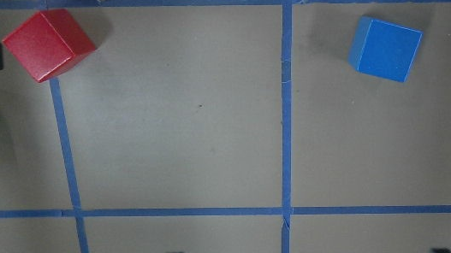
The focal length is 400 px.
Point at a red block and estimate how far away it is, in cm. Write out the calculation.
Location: (49, 44)
Edge pixels: (22, 64), (76, 22)
Size in the image = √((76 - 22)² + (64 - 22)²) = 68 px
Physical size ≈ 6.4 cm
Depth = focal length × physical size / size in the image = 400 × 6.4 / 68 = 37.6 cm
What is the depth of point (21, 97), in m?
0.43
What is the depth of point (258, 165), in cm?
45.0
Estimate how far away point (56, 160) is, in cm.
44.8
